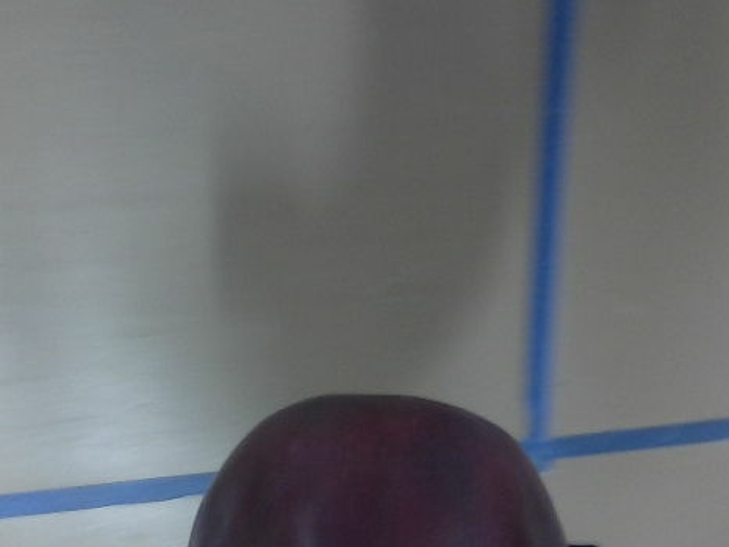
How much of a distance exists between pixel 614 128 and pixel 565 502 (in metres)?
0.151

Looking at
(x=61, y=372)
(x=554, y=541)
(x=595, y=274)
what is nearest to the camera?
(x=554, y=541)

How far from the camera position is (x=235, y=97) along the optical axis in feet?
0.804

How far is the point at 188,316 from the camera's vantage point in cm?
26.0

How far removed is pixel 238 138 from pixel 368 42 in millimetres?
54

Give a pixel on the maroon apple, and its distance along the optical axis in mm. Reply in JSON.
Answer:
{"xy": [382, 538], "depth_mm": 134}

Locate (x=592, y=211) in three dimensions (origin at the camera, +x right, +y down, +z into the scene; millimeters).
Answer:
(83, -22, 274)

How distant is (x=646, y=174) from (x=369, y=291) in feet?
0.359

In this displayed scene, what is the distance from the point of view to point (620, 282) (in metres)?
0.283

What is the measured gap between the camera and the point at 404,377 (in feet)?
0.914

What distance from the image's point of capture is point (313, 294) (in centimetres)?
26.5

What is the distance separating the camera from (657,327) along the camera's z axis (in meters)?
0.289

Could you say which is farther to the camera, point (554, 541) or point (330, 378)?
point (330, 378)

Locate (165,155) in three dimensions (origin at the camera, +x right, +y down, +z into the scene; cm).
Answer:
(-6.8, -4.0, 24.6)

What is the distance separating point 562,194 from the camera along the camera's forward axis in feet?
0.889

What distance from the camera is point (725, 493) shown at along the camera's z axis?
0.314m

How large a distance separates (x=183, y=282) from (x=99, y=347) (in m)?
0.040

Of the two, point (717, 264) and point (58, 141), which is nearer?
point (58, 141)
